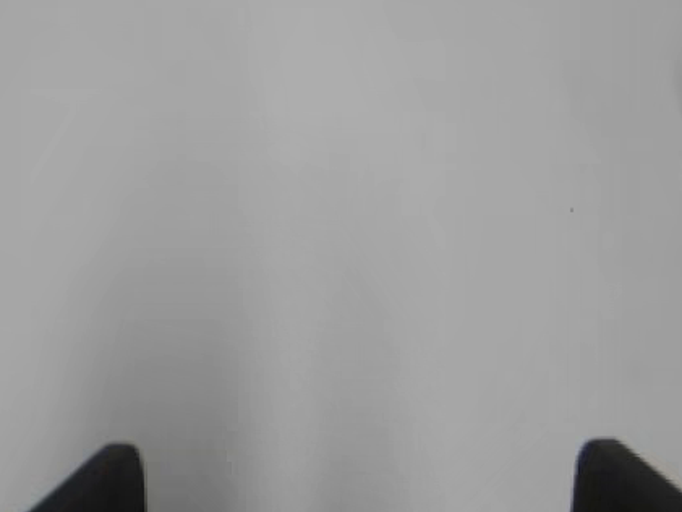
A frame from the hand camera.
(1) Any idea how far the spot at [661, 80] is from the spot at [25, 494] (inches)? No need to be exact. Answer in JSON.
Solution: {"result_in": 15}
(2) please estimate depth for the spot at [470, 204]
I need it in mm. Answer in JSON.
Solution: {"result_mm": 388}
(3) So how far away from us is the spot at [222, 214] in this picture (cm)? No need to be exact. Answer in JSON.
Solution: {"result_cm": 38}
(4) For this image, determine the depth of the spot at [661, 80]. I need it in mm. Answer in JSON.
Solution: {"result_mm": 429}
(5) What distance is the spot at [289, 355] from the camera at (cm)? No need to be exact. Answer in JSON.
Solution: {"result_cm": 35}
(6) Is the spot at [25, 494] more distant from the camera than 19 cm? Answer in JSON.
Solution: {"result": true}
